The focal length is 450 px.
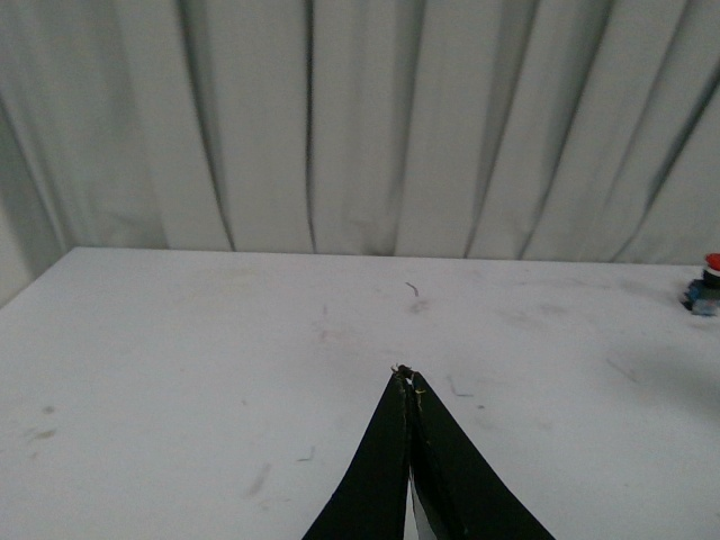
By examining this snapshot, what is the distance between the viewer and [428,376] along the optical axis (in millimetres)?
475

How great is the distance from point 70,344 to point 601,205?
68.3 centimetres

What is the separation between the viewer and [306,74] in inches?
20.22

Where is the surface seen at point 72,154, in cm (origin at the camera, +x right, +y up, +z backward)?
(-37.4, 15.9, -57.8)

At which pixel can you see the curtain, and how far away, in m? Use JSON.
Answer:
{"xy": [339, 113], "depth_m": 0.539}

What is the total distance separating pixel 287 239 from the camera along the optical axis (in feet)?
2.169

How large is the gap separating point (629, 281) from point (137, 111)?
69.6 centimetres

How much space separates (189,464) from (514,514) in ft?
1.236

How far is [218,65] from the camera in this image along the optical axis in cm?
50.6

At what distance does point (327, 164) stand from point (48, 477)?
434 mm

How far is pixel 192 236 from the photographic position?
65.7 cm

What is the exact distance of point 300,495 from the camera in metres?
0.355

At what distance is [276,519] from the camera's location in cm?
33.8

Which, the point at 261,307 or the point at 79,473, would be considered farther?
the point at 261,307

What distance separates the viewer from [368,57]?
501 millimetres

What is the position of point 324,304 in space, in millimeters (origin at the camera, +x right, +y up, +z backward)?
(-46, -35, -577)

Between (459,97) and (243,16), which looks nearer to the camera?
(243,16)

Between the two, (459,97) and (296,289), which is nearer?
(459,97)
